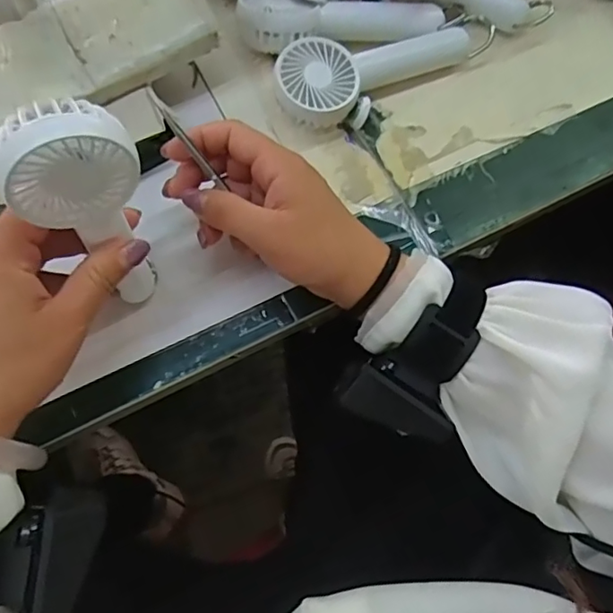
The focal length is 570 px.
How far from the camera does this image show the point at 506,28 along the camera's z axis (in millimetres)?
428

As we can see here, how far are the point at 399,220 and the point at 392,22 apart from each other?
0.15m

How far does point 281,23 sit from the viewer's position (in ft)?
1.27

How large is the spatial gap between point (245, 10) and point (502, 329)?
272mm

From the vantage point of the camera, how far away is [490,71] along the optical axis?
0.42 m

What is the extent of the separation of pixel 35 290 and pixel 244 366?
0.80 metres

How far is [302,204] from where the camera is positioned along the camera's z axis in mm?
315

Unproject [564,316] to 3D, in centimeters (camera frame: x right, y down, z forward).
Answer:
(13.7, 0.5, 30.4)

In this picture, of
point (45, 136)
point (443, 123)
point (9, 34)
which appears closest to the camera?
point (45, 136)

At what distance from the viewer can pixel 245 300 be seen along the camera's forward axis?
1.183ft

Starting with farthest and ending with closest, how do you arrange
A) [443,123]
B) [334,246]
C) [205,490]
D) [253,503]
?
[205,490] → [253,503] → [443,123] → [334,246]

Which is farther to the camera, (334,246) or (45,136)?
(334,246)

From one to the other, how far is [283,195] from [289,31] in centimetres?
14.6

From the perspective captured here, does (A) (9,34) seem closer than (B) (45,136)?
No

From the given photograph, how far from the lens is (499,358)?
0.31 meters

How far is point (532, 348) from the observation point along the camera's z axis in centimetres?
29.7

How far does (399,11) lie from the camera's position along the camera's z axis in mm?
418

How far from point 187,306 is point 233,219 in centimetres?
8.0

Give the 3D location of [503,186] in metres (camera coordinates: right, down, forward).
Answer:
(0.137, -0.083, 0.398)

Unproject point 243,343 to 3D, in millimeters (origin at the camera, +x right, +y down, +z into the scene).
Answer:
(-39, 23, 354)

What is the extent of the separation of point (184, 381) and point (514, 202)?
251mm

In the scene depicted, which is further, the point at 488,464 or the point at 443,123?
the point at 443,123

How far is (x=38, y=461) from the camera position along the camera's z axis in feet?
0.91
